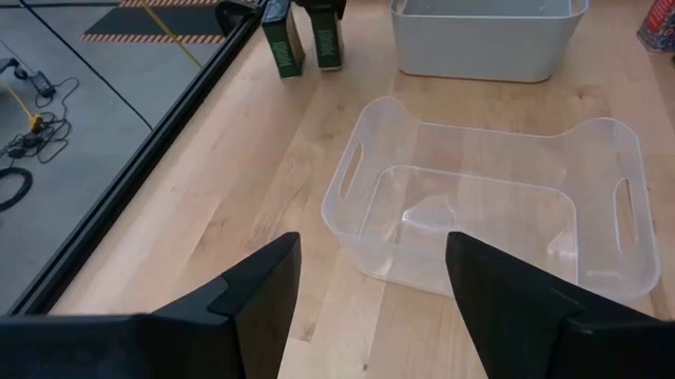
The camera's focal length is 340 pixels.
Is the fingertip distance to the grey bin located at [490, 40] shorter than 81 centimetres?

Yep

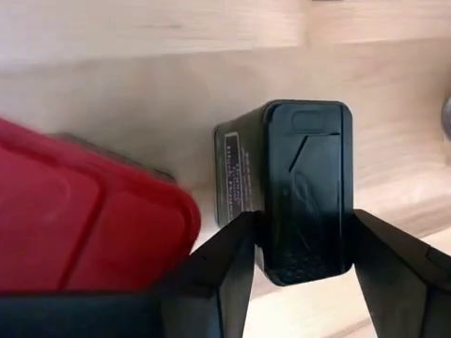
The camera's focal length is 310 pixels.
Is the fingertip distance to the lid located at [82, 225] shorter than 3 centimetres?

Nope

